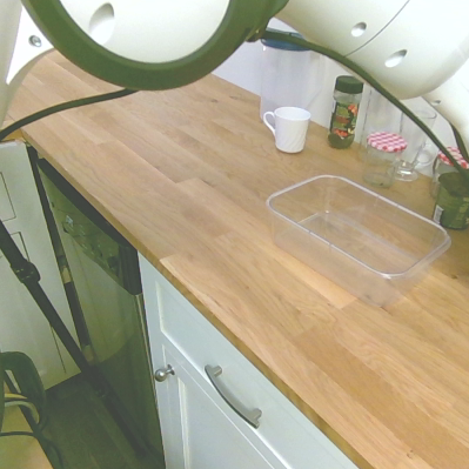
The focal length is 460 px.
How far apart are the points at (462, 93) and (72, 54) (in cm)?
36.6
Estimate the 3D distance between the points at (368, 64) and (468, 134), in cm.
23.1
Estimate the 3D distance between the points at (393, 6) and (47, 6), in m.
0.177
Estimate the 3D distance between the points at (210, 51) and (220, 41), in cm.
0.6
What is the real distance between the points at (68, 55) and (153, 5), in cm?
4.5
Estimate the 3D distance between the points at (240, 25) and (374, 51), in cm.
11.5
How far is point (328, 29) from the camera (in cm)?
27.6
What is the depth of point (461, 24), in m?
0.274
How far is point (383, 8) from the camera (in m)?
0.258
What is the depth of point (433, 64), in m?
0.289
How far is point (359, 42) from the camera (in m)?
0.279
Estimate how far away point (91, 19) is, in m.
0.175
